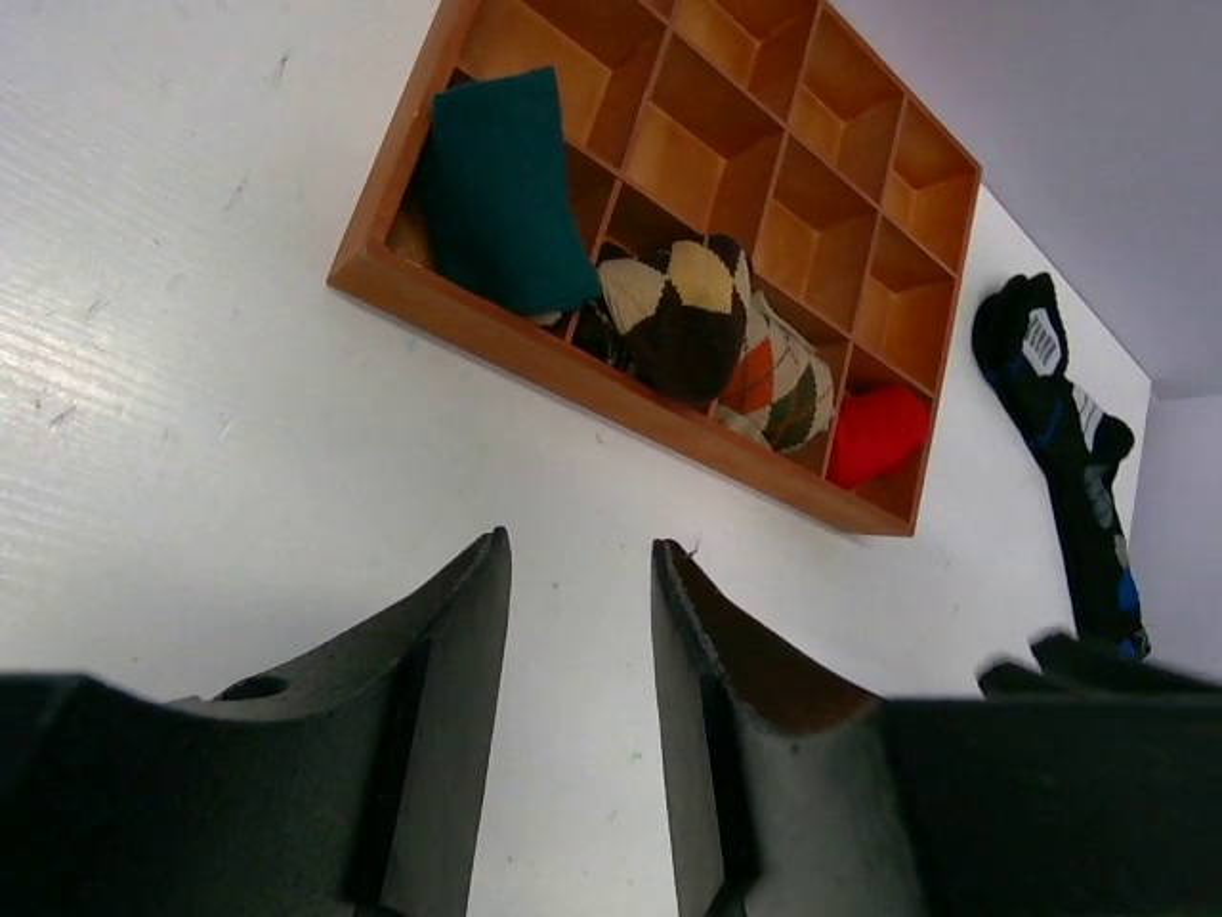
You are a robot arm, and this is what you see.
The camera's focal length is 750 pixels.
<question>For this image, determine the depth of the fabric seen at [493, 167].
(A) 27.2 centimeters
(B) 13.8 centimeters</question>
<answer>A</answer>
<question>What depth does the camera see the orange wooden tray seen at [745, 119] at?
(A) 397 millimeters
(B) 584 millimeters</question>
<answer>A</answer>
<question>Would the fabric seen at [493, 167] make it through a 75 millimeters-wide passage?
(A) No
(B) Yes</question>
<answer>B</answer>
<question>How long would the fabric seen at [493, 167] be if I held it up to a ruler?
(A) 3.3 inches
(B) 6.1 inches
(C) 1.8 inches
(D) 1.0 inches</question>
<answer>A</answer>
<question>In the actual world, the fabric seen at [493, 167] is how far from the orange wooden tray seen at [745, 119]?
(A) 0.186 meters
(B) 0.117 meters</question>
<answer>A</answer>
